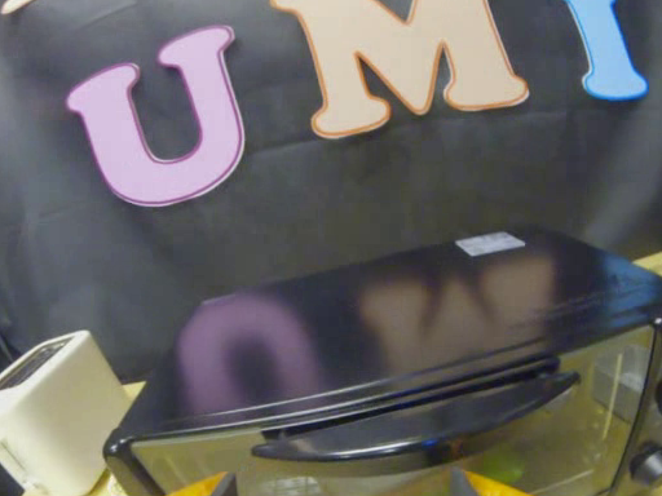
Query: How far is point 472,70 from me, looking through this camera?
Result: Close to 587 millimeters.
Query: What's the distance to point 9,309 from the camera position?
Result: I'd say 673 millimeters.
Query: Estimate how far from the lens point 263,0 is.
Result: About 554 millimeters from the camera.
